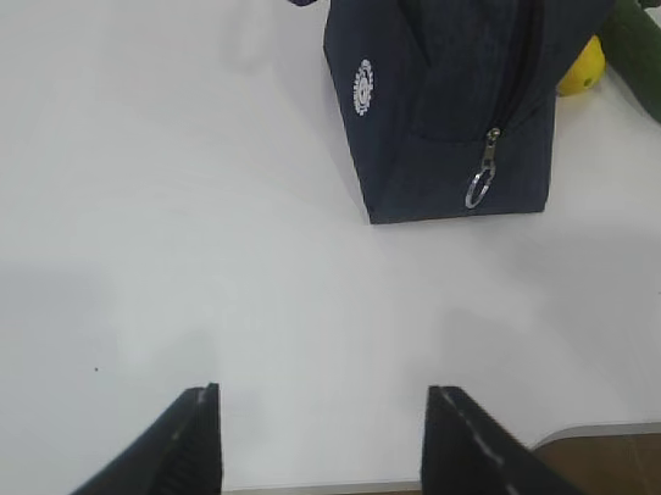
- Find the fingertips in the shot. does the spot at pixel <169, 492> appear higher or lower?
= lower
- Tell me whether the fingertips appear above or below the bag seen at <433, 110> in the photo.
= below
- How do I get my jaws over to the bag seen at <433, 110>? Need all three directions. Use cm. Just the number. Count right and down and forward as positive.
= (6.6, -3.6, 25.3)
